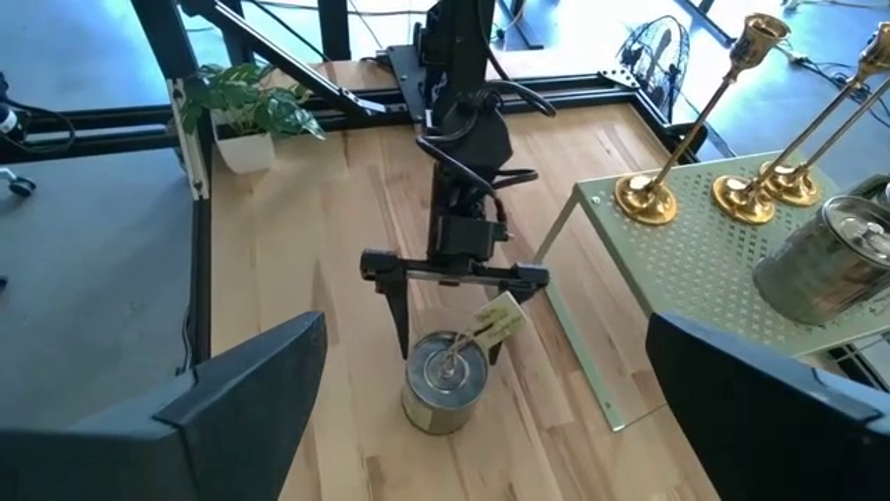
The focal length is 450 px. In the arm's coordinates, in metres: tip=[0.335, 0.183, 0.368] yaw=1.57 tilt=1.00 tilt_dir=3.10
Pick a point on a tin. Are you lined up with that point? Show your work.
Tin: at (445, 379)
Spot straight below the gripper: below the image
Gap right in the image ≈ 0.002 m
Gap up in the image ≈ 0.099 m
Image right, in the arm's axes = (cos(yaw), sin(yaw)) = (cos(1.57), sin(1.57)) = (0.001, 1.000)
Image up, in the arm's axes = (-sin(yaw), cos(yaw)) = (-1.000, 0.001)
Move = gap right × image right + gap up × image up = 0.002 × (0.001, 1.000) + 0.099 × (-1.000, 0.001) = (-0.099, 0.002) m
Target = tip + move = (0.335, 0.183) + (-0.099, 0.002) = (0.236, 0.185) m
Length of the move = √((-0.099)² + 0.002²) = 0.099 m
Lined up (within 0.02 m)? 0.099 ≥ 0.02, so no
